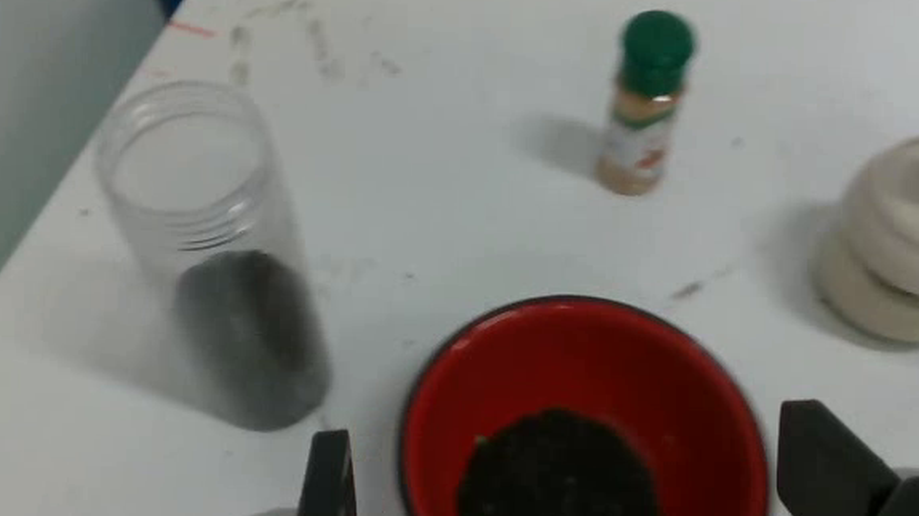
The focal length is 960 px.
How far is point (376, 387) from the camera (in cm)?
48.6
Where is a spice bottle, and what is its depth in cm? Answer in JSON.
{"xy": [646, 101], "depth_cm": 47.4}
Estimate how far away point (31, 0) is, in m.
0.693
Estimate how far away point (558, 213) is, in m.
0.534
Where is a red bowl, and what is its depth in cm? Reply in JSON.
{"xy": [596, 440], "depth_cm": 45.4}
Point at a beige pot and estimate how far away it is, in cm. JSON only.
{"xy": [878, 246], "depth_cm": 43.5}
